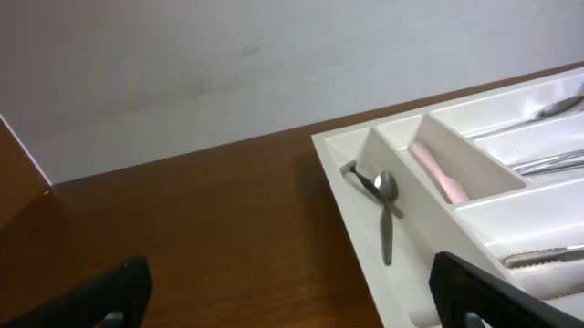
[request] How far away is the white cutlery tray near column 520, row 217 from the hand's fingertips? Reply in plain English.
[reply] The white cutlery tray near column 520, row 217 is located 27.5 cm from the end effector's fingertips.
